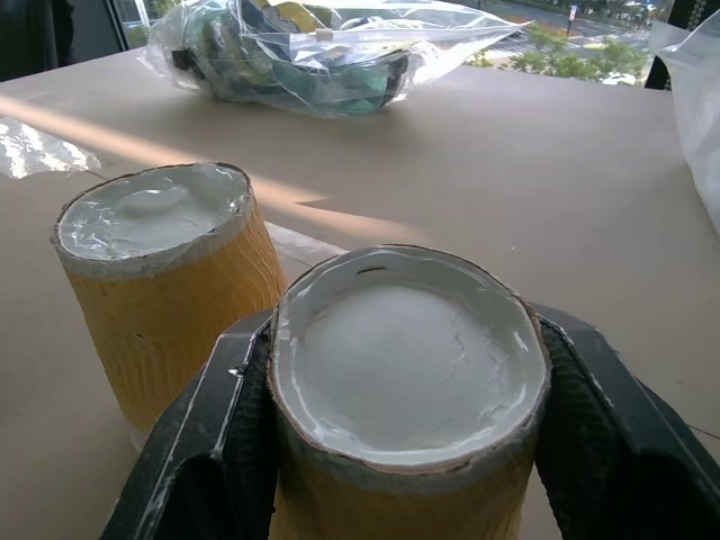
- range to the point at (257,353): 3 in
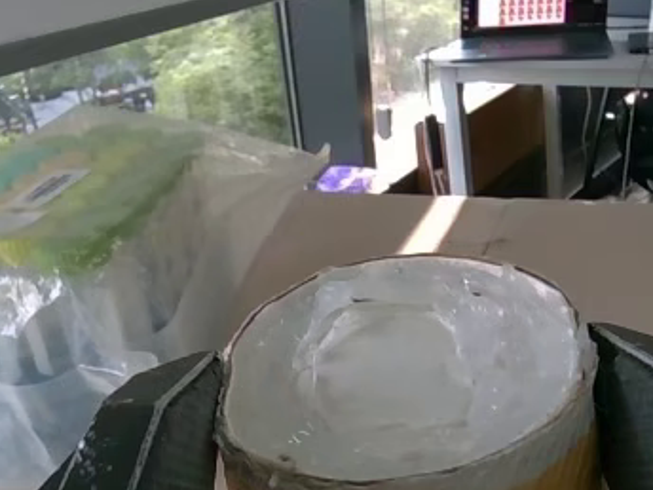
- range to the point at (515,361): 4 in
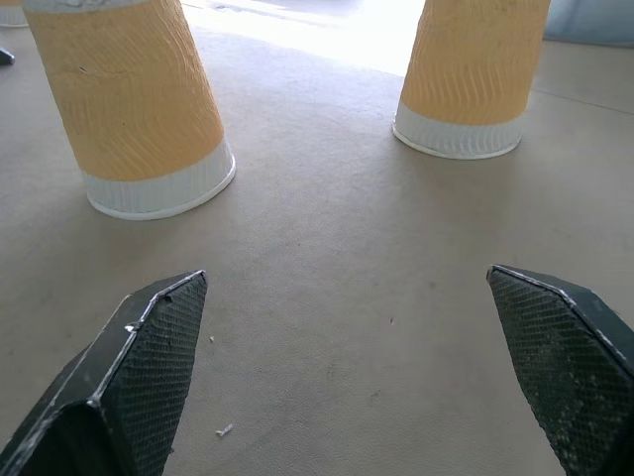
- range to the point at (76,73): 6 in
